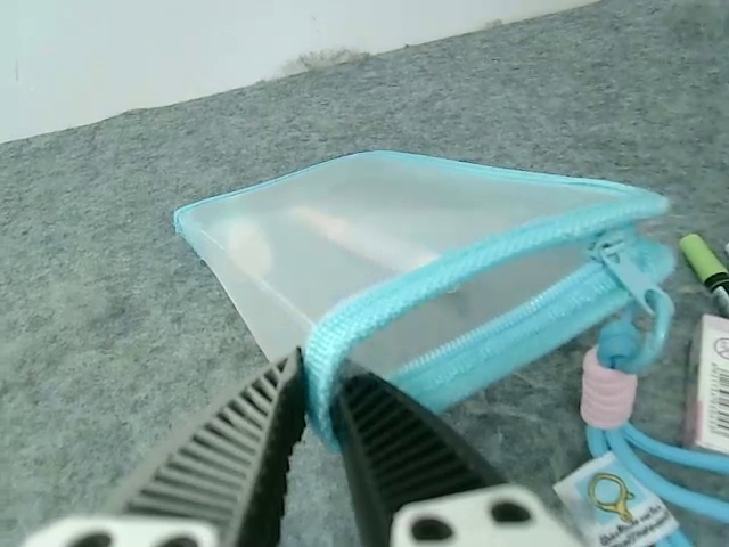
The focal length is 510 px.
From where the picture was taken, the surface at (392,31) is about 41.3 centimeters away.
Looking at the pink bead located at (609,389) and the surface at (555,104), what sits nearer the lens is the pink bead located at (609,389).
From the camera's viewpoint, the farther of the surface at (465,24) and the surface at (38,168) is the surface at (465,24).
